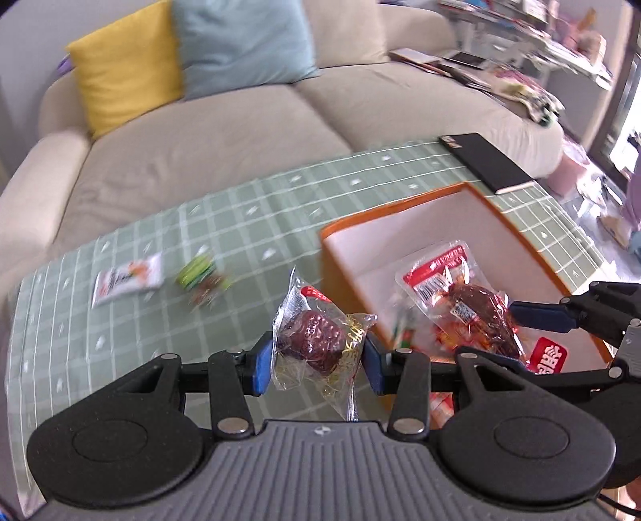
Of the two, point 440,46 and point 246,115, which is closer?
point 246,115

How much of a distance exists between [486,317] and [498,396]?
118 mm

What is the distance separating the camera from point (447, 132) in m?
0.656

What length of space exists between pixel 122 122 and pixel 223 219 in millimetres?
698

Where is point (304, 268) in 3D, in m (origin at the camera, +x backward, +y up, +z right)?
(-0.404, -0.001, -0.023)

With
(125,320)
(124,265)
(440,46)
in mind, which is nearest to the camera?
(125,320)

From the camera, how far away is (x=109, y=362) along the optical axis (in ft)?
1.030

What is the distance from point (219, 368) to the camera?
0.086 metres

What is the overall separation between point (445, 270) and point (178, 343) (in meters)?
0.317

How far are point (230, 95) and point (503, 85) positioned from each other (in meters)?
1.016

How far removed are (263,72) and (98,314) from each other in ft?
2.664

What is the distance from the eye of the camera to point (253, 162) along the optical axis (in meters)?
0.567

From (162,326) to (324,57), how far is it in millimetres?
994

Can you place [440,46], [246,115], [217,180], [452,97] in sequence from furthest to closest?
[440,46], [452,97], [246,115], [217,180]

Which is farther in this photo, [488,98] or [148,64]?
[488,98]

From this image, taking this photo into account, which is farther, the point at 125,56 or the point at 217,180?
the point at 125,56

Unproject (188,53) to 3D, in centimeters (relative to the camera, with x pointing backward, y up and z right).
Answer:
(-69.3, 67.5, -42.0)

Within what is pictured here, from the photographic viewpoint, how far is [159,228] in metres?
0.457

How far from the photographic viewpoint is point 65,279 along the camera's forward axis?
1.296 feet

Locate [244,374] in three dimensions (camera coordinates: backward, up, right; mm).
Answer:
(-96, -37, -27)

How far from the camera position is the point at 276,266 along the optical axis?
1.332 feet

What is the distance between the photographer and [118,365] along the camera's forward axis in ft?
1.027

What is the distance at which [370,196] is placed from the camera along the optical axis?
49.0cm
